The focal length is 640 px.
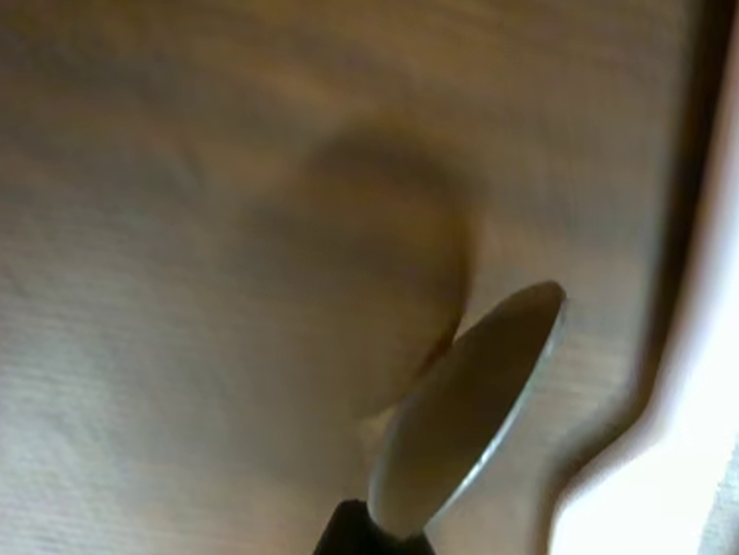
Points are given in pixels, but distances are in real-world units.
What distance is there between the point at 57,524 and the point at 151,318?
45 mm

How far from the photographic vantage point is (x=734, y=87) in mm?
71

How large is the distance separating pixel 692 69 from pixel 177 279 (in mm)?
68

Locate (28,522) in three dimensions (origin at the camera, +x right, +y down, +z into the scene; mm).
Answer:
(-57, 41, 104)

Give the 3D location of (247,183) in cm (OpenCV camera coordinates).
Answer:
(-1.5, -1.2, 7.9)

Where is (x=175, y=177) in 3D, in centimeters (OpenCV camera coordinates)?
(-2.4, -1.2, 7.9)

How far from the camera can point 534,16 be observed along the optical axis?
7.1 cm

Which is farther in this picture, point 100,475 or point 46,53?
point 100,475

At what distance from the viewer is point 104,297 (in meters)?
0.087

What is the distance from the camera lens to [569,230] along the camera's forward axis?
0.264 ft

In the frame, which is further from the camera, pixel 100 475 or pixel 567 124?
pixel 100 475

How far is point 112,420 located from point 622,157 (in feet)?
0.261

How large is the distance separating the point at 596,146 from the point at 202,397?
0.063 metres

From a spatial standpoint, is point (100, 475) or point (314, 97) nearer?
point (314, 97)

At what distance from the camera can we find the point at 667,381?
8.7 centimetres

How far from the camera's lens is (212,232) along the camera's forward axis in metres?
0.082

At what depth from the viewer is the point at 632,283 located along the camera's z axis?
0.083m

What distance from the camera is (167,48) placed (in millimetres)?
73

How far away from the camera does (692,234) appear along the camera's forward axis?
0.261 ft

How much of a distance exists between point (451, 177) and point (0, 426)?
0.077 metres

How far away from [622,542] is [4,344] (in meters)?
0.098
